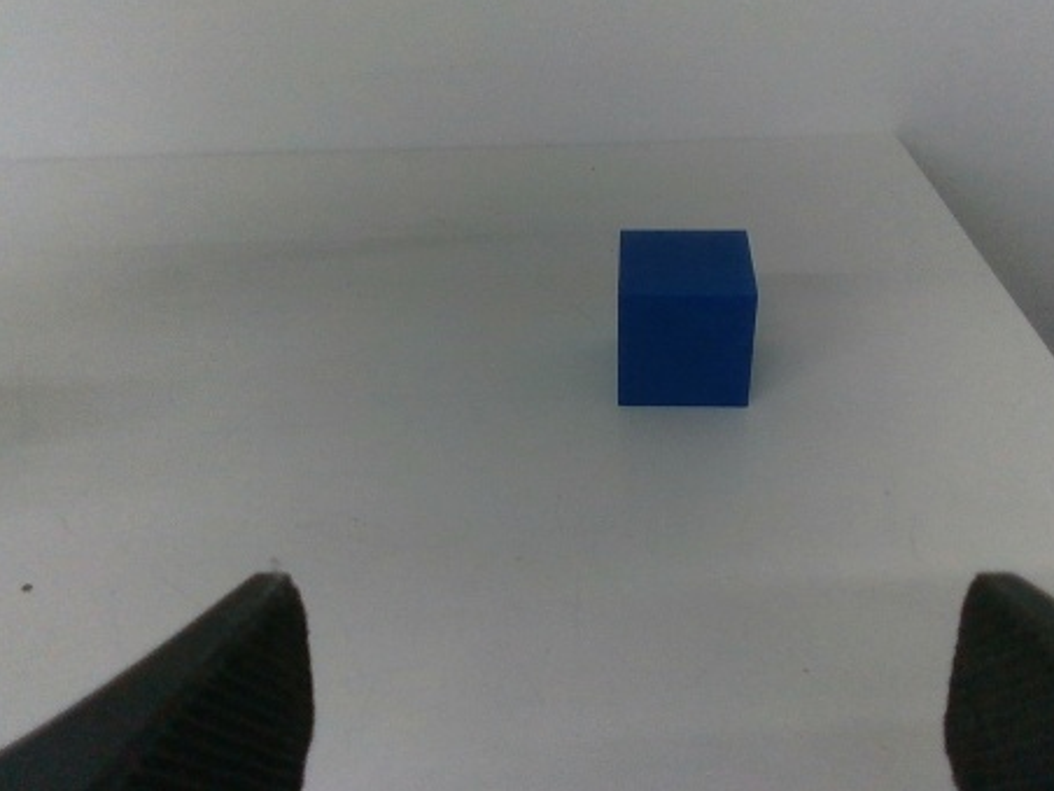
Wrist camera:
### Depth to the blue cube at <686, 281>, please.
About 37.2 cm.

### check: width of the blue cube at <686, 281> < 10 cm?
yep

